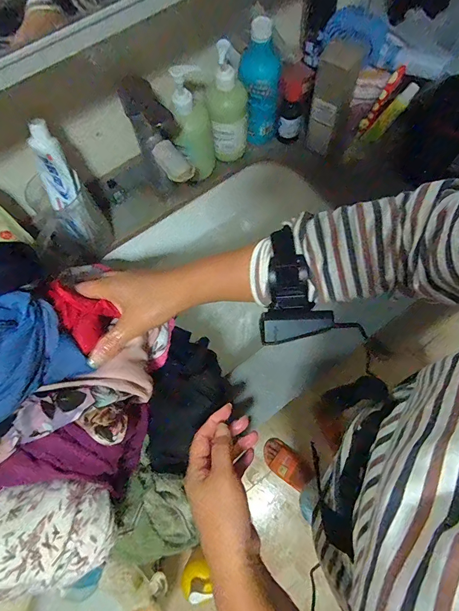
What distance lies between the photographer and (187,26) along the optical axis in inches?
16.94

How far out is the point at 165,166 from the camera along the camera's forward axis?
0.485 meters

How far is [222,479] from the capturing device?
1.012ft

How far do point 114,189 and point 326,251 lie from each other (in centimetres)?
43.4

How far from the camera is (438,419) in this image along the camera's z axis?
19.4 centimetres

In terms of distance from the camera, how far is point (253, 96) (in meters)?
0.566

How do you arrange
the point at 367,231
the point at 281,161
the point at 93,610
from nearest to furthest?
the point at 367,231
the point at 281,161
the point at 93,610

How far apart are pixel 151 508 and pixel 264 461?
0.910 metres

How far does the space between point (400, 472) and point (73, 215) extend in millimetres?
502

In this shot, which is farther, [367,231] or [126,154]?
[126,154]

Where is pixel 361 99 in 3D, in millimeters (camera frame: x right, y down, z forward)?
(207, -324, 534)

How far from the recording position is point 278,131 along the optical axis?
61.4cm

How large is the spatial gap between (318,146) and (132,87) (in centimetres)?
33.3

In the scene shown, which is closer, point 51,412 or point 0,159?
point 51,412

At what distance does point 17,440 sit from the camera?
29.0cm

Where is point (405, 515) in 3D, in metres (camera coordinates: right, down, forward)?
(0.094, 0.112, 0.182)

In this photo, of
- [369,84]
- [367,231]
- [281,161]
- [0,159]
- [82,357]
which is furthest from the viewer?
[281,161]

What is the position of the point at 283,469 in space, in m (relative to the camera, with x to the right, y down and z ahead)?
(0.180, 0.550, 1.143)

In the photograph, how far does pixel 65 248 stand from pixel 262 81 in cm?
40.4

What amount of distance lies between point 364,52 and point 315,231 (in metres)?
0.411

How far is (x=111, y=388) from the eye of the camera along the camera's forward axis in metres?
0.336

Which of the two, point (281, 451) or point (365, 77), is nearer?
point (365, 77)

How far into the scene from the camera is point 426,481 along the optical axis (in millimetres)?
183
